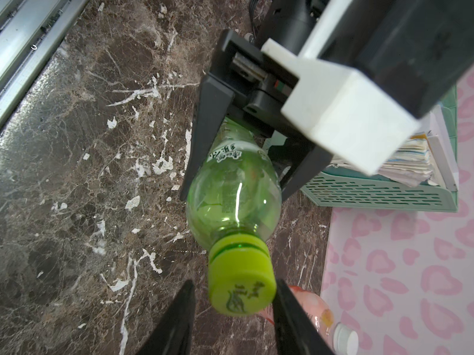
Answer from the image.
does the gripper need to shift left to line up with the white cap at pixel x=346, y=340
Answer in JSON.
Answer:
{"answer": false}
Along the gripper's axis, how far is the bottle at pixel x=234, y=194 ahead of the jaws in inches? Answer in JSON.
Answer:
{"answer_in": 1.2}
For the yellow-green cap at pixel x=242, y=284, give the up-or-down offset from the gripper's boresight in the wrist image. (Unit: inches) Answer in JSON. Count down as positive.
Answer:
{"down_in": -0.6}
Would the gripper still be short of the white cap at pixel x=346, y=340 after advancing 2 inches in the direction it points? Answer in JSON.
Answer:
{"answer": true}
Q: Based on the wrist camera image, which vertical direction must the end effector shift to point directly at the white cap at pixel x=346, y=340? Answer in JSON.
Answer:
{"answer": "down"}
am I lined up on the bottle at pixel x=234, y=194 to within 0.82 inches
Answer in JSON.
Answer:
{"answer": false}
